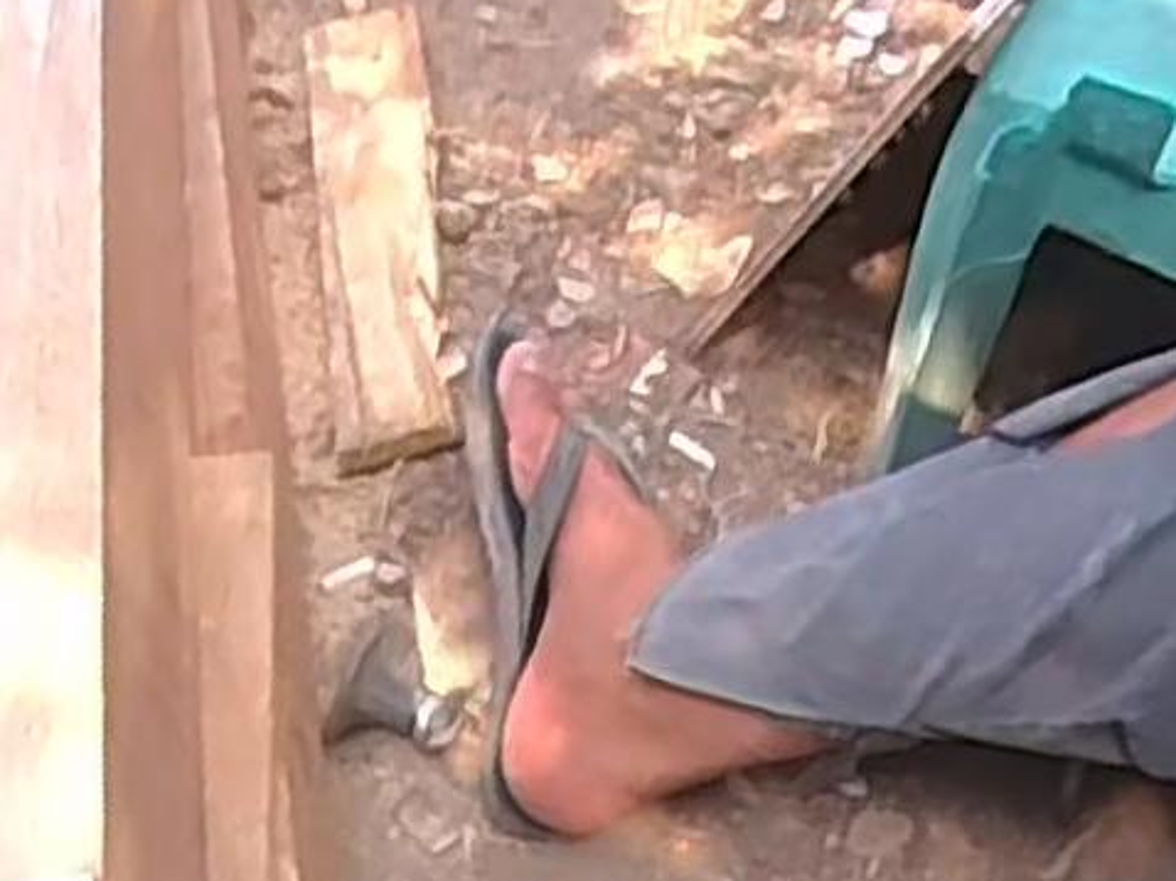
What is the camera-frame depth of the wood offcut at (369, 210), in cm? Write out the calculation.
Opposite edges: (363, 11), (399, 460)
Physical size across the line of sight ~ 26.9 cm
Apparent size = sqrt((399 - 363)**2 + (460 - 11)**2) = 450 px
Focal length ~ 1740 px
Distance from the camera = focal length * physical size / apparent size = 1740 * 26.9 / 450 = 104.0 cm
